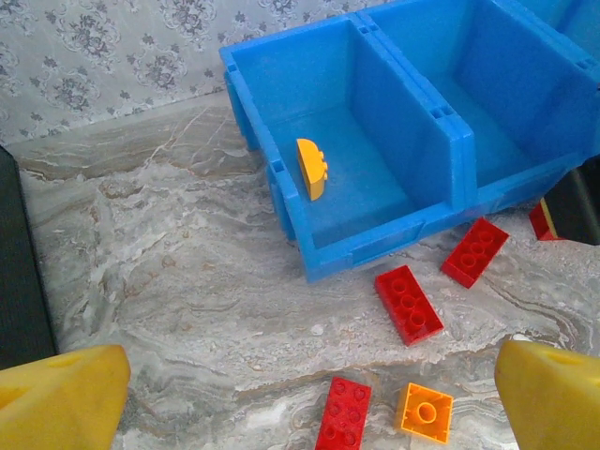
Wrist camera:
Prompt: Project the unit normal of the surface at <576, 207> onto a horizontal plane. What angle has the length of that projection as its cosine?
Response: Roughly 7 degrees

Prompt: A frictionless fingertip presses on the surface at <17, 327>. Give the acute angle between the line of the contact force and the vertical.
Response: Roughly 89 degrees

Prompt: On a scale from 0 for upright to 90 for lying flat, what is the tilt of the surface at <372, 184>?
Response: Roughly 90 degrees

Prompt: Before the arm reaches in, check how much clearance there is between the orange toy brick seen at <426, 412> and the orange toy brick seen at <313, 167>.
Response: Roughly 201 mm

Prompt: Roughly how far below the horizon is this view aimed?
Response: Roughly 59 degrees

